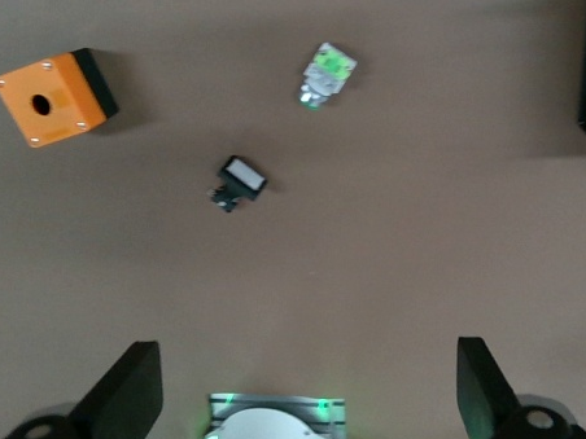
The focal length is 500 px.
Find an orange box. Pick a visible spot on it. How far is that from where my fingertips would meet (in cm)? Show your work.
Where the fingertips would meet: at (312, 350), depth ≈ 16.4 cm
Orange box: at (56, 97), depth ≈ 49.0 cm
Forward = object depth − fingertip depth = 49.0 − 16.4 = 32.6 cm
Right of the fingertips ≈ -27.2 cm
Down from the fingertips ≈ -12.4 cm
Distance = √(forward² + right² + down²) = √(32.6² + (-27.2)² + (-12.4)²) = 44.2 cm
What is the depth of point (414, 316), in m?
0.632
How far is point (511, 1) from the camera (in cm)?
47.8
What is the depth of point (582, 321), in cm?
61.2
